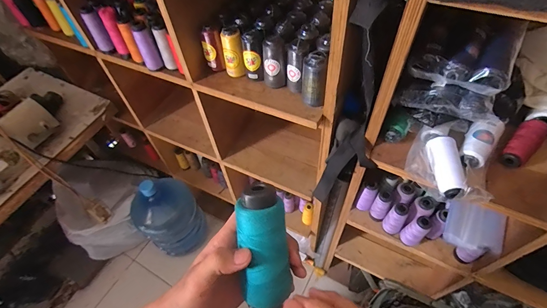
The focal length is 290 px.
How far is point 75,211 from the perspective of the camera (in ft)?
4.188

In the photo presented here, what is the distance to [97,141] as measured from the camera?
4.261 ft

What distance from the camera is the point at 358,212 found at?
31.92 inches

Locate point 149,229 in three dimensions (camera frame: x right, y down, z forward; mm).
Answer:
(-508, 311, 1183)

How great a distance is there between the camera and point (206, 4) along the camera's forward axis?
1.964ft

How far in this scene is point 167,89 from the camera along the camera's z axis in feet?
3.380

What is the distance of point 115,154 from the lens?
139.5cm

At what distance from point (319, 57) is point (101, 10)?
1.713ft

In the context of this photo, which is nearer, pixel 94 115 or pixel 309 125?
pixel 309 125

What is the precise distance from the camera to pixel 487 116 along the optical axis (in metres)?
0.471

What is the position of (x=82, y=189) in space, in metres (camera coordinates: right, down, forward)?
(-0.851, 0.157, 1.280)

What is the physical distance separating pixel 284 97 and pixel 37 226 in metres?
1.373

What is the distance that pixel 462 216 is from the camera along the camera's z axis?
648mm

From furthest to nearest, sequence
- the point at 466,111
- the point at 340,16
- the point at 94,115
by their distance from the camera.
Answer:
the point at 94,115, the point at 466,111, the point at 340,16

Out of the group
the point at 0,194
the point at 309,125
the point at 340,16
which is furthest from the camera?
the point at 0,194

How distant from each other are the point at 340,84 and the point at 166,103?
0.738 meters

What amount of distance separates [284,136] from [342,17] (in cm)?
58.0

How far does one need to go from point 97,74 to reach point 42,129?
35.6 cm

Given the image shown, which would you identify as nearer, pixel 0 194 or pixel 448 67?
pixel 448 67

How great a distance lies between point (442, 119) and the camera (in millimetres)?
529

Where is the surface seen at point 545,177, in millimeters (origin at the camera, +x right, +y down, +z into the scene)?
(499, 42, 526)

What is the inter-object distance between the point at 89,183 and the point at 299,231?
0.958 m
